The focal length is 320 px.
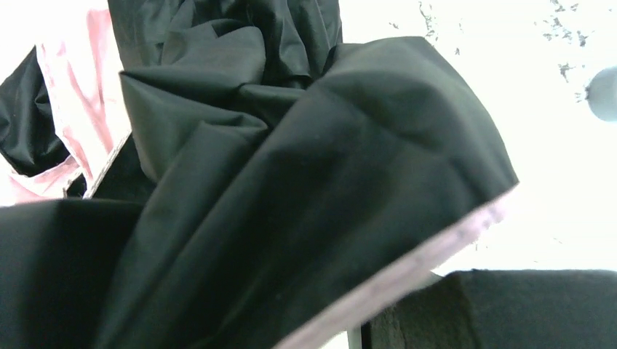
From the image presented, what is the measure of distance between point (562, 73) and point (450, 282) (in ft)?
0.648

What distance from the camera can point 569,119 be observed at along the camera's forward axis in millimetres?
173

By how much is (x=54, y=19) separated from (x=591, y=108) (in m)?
0.280

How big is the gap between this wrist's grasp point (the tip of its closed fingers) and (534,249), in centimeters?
13.8

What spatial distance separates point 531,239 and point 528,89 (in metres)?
0.084

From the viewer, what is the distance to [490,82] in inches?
6.63

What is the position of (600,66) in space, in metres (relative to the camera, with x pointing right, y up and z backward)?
(0.160, 0.061, -0.172)

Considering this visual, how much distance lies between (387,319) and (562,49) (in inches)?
8.18

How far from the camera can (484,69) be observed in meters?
0.168

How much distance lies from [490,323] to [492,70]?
175mm

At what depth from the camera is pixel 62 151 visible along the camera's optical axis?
14.4 cm

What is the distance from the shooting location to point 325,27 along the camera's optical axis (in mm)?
142

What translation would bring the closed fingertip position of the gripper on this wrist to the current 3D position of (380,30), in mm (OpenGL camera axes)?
(41, 94, -13)

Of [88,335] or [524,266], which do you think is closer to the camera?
[88,335]

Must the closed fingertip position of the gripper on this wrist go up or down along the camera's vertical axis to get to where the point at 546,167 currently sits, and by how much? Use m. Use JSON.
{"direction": "up", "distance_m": 0.024}

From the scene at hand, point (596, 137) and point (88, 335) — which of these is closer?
point (88, 335)

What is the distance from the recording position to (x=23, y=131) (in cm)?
13.9

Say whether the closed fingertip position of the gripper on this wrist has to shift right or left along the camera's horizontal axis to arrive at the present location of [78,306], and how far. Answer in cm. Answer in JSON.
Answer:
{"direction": "left", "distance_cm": 1.8}

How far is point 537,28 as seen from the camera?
0.551ft

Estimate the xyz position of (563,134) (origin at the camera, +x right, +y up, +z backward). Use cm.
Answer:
(14.1, 2.3, -17.4)

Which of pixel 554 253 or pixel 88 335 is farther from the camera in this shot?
pixel 554 253

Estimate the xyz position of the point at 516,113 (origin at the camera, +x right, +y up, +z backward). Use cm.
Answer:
(11.2, 3.5, -17.1)

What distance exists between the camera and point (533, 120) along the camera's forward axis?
17.2 centimetres

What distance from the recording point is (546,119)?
172mm
